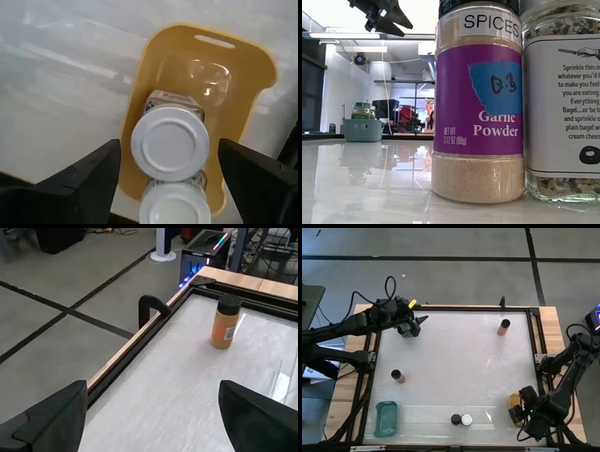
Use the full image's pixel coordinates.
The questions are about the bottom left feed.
With the gripper as reference, the orange jar @ (223, 322) sits to the right.
The forward distance from the fingertips along the gripper's axis to the orange jar @ (223, 322) is 16.0 inches.
